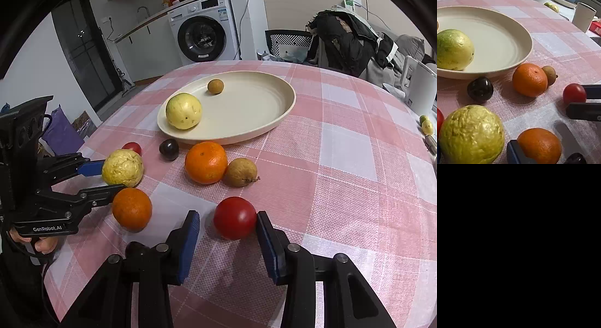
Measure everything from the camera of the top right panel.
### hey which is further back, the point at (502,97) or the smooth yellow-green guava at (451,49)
The point at (502,97)

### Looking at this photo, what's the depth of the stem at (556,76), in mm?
221 millimetres

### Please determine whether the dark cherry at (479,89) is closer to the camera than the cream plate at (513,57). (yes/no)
Yes

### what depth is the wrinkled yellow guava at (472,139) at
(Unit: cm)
9.6 centimetres

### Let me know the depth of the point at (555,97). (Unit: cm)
21.3 centimetres

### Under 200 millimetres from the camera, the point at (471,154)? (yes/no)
Yes

